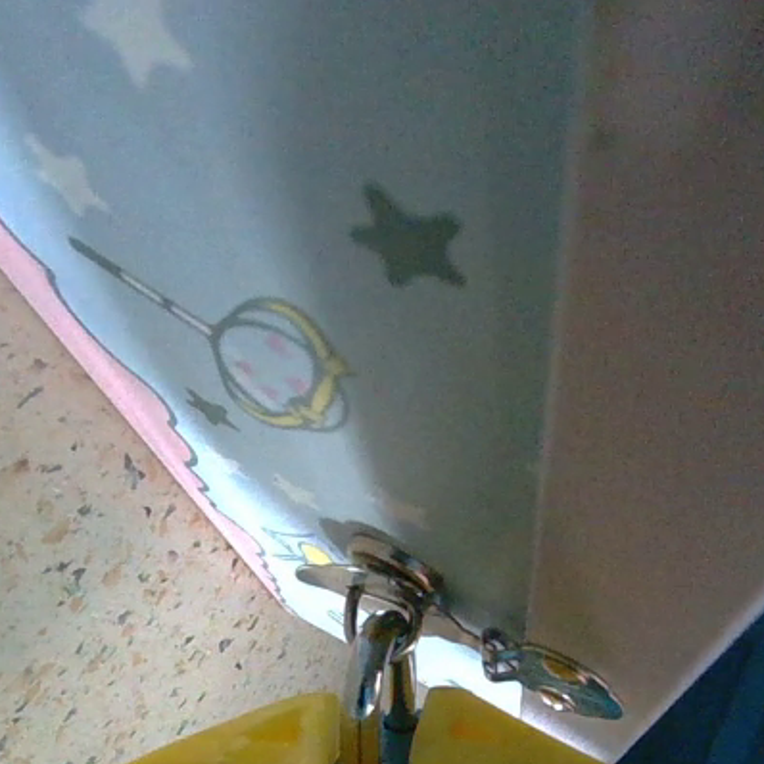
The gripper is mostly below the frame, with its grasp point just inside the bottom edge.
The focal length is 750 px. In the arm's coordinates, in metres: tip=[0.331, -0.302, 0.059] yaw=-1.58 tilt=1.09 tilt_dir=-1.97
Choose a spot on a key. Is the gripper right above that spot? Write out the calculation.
Key: pixel (551, 670)
Going straight down, the gripper lands at: (94, 577)
Offset right in the image ≈ 0.017 m
Offset up in the image ≈ 0.005 m (as if seen from straight overhead; perspective puts the point's pixel below the landing spot)
Image right, in the arm's axes = (cos(yaw), sin(yaw)) = (cos(-1.58), sin(-1.58)) = (-0.009, -1.000)
Image up, in the arm's axes = (-sin(yaw), cos(yaw)) = (1.000, -0.009)
Move = offset right · image right + offset up · image up = 0.017 · (-0.009, -1.000) + 0.005 · (1.000, -0.009) = (0.005, -0.017) m
New position = tip + move = (0.331, -0.302) + (0.005, -0.017) = (0.336, -0.319) m
Distance to move = √(0.005² + (-0.017)²) = 0.018 m
Lined up (within 0.02 m)? 0.018 < 0.02, so yes
